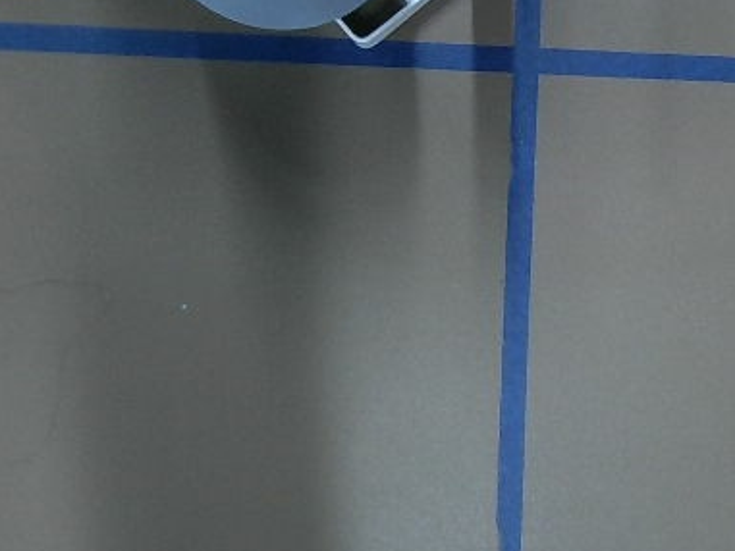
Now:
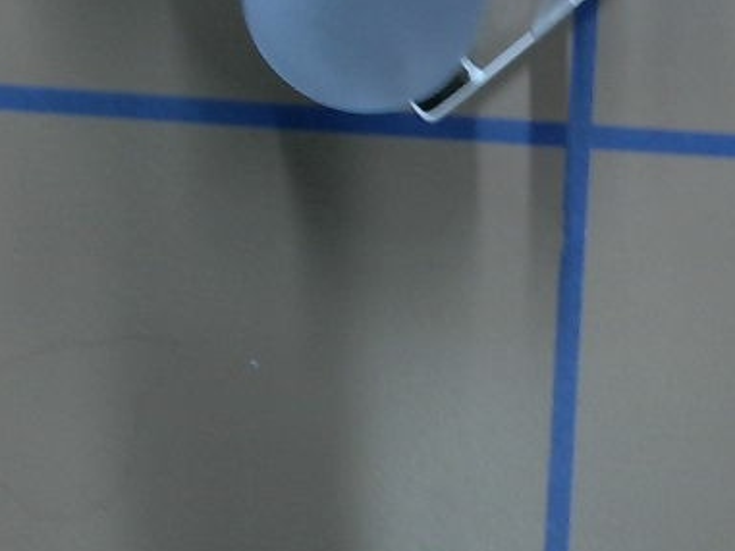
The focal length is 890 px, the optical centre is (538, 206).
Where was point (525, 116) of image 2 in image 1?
[468, 41]
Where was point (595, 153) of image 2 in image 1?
[543, 78]
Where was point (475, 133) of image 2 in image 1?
[415, 60]
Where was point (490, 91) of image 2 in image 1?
[430, 14]
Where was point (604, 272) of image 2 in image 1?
[555, 205]
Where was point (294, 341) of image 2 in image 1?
[228, 284]
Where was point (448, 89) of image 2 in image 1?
[382, 10]
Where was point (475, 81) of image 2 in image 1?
[413, 4]
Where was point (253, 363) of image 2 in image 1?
[186, 307]
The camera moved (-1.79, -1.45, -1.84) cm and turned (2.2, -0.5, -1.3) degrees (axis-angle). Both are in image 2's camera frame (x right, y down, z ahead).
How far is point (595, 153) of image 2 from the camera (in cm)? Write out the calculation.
Same point in image 1: (543, 78)
Lens distortion: small
Corrected for the turn = (543, 78) rotated by (-2.2, 0.5, 1.3) degrees = (553, 113)
Parallax in x = 553 - 595 = -42 px
Pixels from centre = 553 - 538 = 15 px
Depth = (focal length * move right - pixels from centre * move ahead) / parallax = (890 * (-1.79) - 15 * (-1.84)) / (-42) = (-1593.1 - (-27.6)) / (-42) = -1565.5 / (-42) = 37.3 cm
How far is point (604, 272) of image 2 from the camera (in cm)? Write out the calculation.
Same point in image 1: (555, 205)
Lens distortion: small
Corrected for the turn = (555, 205) rotated by (-2.2, 0.5, 1.3) degrees = (562, 240)
Parallax in x = 562 - 604 = -42 px
Pixels from centre = 562 - 538 = 24 px
Depth = (focal length * move right - pixels from centre * move ahead) / parallax = (890 * (-1.79) - 24 * (-1.84)) / (-42) = (-1593.1 - (-44.16)) / (-42) = -1548.94 / (-42) = 36.9 cm
